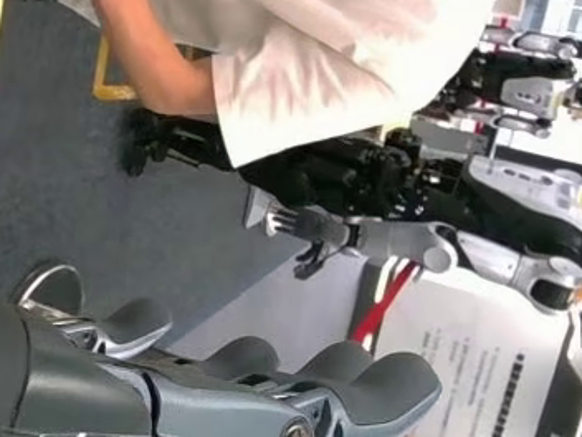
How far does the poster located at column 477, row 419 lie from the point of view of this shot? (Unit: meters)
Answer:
6.98 m
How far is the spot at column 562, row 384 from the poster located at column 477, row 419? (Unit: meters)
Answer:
0.85 m
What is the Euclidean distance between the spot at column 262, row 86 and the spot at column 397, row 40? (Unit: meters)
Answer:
0.16 m
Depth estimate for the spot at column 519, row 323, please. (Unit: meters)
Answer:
6.85 m
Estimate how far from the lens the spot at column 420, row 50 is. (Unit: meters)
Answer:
0.81 m
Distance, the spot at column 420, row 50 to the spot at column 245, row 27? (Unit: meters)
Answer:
0.21 m
